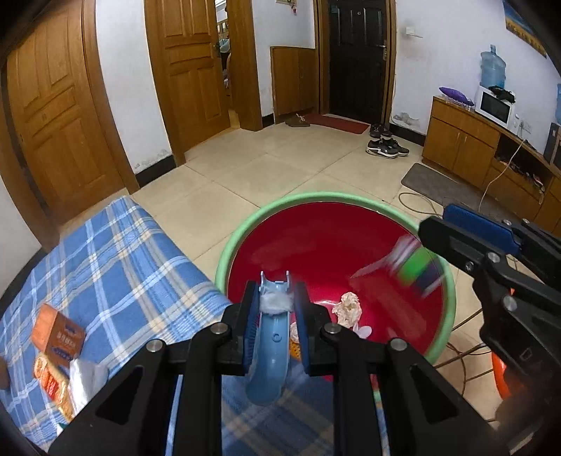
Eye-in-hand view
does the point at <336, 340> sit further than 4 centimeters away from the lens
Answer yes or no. yes
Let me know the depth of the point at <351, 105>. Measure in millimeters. Around 2171 millimeters.
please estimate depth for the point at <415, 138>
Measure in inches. 68.2 inches from the camera.
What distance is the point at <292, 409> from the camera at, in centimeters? The point at <292, 409> sits about 10.3 centimeters away.
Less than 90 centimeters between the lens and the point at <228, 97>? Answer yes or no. no
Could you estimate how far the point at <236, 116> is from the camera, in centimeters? 221.1 centimeters.
